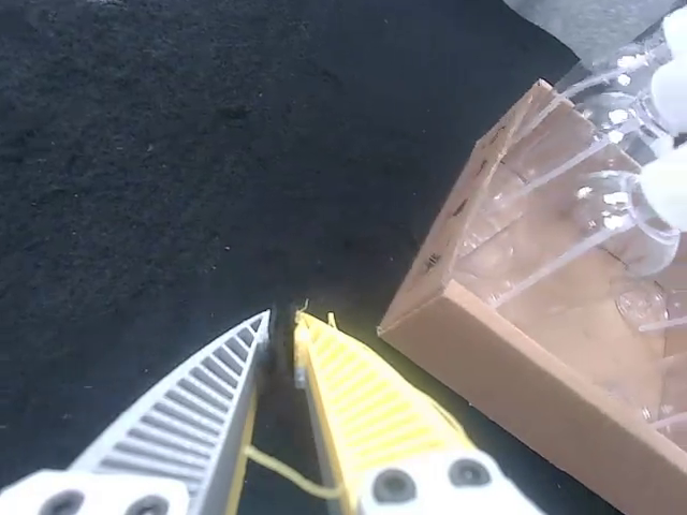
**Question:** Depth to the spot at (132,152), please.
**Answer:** 20.0 cm

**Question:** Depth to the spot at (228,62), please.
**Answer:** 24.1 cm

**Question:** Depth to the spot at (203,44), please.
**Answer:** 24.0 cm

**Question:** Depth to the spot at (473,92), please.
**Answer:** 30.5 cm

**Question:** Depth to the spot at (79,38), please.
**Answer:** 21.5 cm

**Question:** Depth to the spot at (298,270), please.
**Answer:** 20.5 cm

